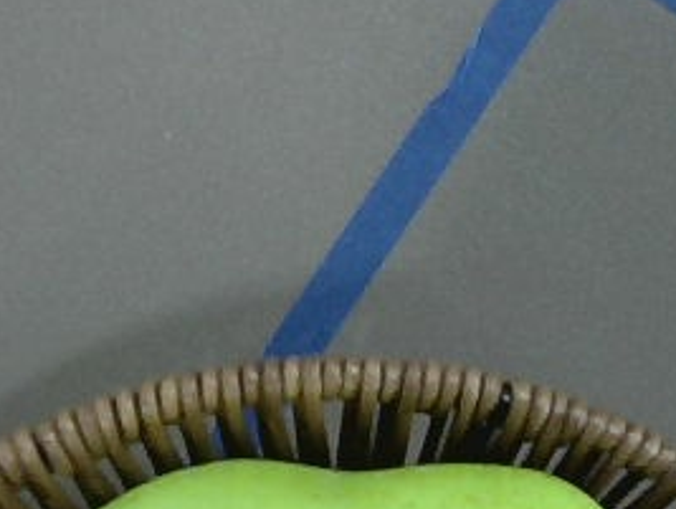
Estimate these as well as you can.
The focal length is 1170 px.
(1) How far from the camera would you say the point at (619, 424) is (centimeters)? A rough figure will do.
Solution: 19 cm.
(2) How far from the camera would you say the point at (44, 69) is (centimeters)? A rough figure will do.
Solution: 23 cm.
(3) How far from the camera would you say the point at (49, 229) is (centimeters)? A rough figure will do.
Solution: 23 cm.
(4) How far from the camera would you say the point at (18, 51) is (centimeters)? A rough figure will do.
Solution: 23 cm.
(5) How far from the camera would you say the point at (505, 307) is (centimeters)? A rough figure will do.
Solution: 23 cm.
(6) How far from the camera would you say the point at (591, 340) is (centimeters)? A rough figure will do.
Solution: 23 cm.
